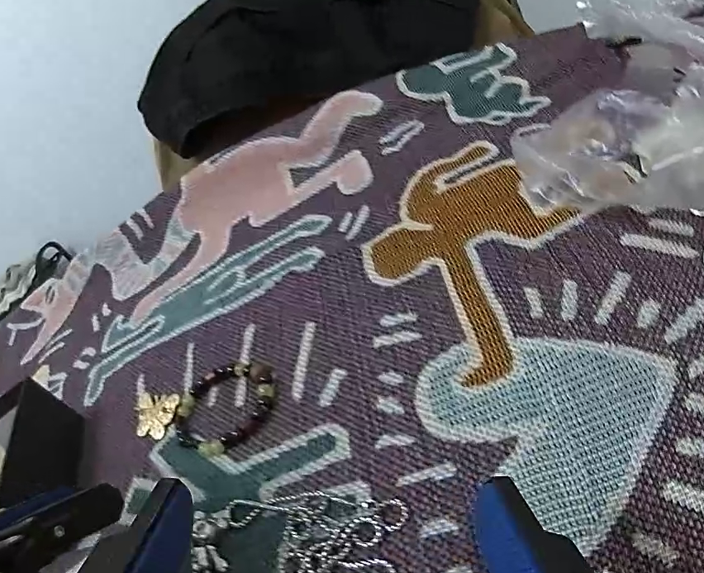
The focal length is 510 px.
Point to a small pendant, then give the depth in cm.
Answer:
(208,552), 20.7 cm

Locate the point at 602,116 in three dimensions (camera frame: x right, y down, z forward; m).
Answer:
(0.144, -0.102, 0.259)

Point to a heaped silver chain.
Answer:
(336, 552)

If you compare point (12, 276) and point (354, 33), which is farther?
point (12, 276)

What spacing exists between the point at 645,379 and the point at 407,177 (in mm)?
222

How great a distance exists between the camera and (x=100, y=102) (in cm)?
150.4

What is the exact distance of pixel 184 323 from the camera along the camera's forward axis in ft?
1.17

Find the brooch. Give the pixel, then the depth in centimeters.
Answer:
[156, 413], 29.8 centimeters

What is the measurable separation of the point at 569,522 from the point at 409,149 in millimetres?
293

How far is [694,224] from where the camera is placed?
8.49 inches

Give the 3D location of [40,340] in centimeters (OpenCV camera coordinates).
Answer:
(-34.4, 5.0, 48.6)

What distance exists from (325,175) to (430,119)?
96 mm

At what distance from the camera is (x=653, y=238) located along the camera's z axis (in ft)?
0.73

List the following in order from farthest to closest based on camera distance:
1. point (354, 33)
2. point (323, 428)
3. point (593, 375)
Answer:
point (354, 33)
point (323, 428)
point (593, 375)

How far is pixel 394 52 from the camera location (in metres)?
0.53

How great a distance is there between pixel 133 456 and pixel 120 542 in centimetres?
22.7

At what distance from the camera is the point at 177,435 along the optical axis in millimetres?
271

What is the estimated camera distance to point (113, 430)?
1.027ft

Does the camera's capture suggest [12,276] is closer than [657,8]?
No

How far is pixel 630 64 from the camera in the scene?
0.821 feet
